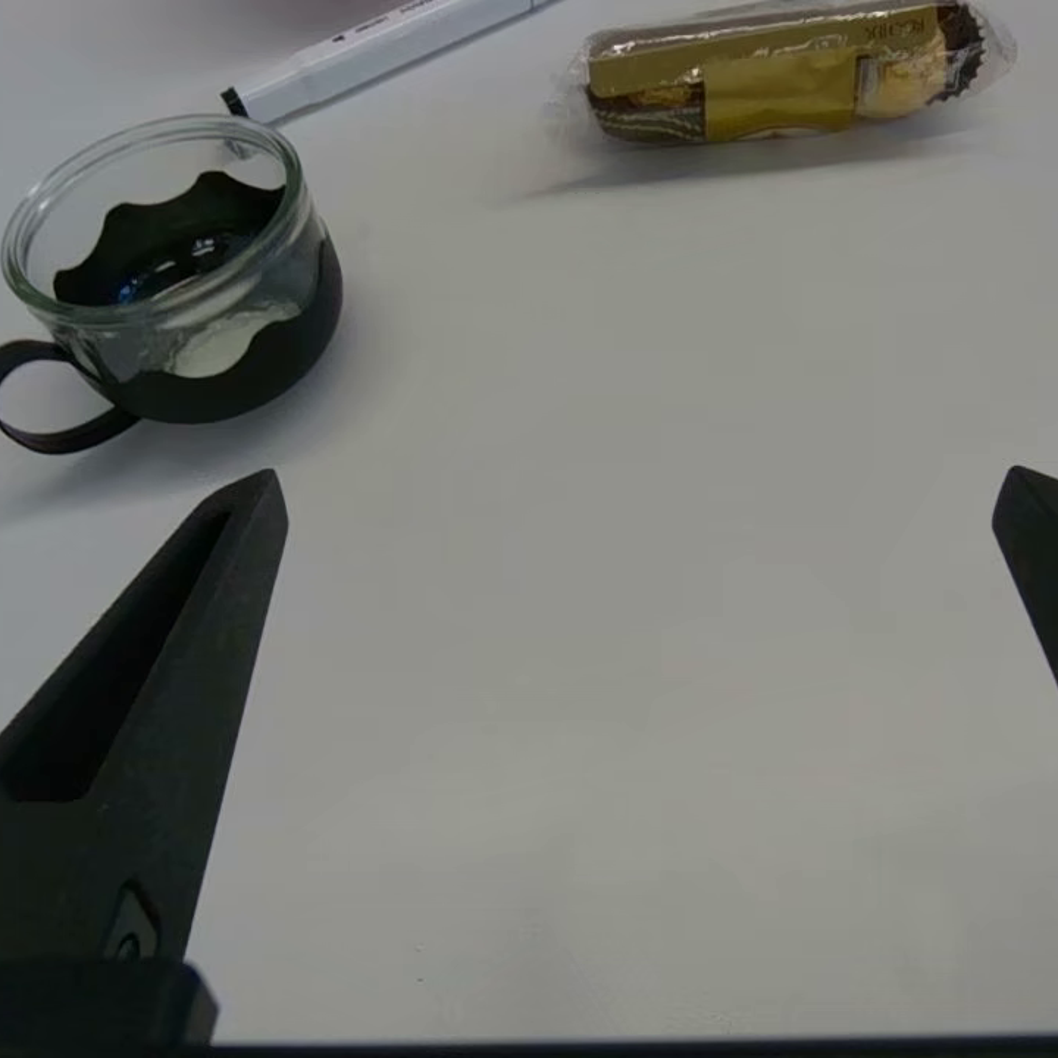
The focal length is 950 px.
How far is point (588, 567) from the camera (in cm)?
22.4
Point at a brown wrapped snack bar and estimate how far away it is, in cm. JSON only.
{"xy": [782, 72], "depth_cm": 27.1}
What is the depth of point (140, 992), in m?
0.059
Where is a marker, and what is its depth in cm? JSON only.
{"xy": [376, 56], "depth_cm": 34.4}
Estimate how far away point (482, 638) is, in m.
0.217
